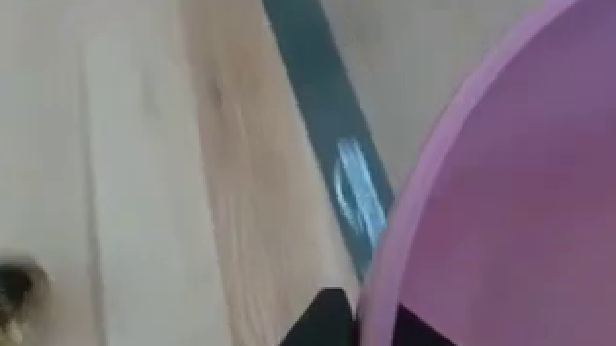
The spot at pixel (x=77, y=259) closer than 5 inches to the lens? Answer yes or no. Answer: No.
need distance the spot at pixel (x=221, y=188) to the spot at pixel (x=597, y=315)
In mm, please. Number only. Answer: 152
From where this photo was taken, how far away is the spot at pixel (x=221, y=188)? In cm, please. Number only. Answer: 24.8
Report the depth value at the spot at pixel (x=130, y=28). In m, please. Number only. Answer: 0.278
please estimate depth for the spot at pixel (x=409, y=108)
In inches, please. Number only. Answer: 10.6
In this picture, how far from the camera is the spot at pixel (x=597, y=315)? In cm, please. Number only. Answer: 13.1
